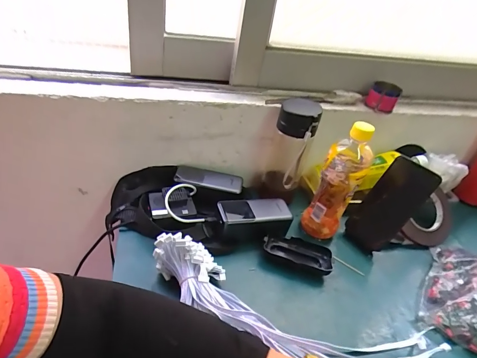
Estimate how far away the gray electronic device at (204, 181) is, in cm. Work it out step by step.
Edges: (175, 172), (242, 185)
Physical size parallel to the image plane ~ 13.0 cm
Size in the image = sqrt((242 - 175)**2 + (185 - 172)**2) = 68 px
Focal length ~ 310 px
Depth = focal length * physical size / size in the image = 310 * 13.0 / 68 = 59.3 cm
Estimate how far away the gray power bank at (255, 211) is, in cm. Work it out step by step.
Edges: (219, 212), (289, 208)
Physical size parallel to the image plane ~ 11.9 cm
Size in the image = sqrt((289 - 219)**2 + (212 - 208)**2) = 70 px
Depth = focal length * physical size / size in the image = 310 * 11.9 / 70 = 52.7 cm
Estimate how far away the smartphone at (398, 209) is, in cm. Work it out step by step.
Edges: (423, 167), (358, 246)
Physical size parallel to the image plane ~ 18.1 cm
Size in the image = sqrt((423 - 358)**2 + (246 - 167)**2) = 102 px
Depth = focal length * physical size / size in the image = 310 * 18.1 / 102 = 55.0 cm
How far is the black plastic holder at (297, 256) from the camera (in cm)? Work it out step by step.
Edges: (263, 243), (332, 265)
Physical size parallel to the image plane ~ 11.9 cm
Size in the image = sqrt((332 - 263)**2 + (265 - 243)**2) = 72 px
Depth = focal length * physical size / size in the image = 310 * 11.9 / 72 = 51.2 cm
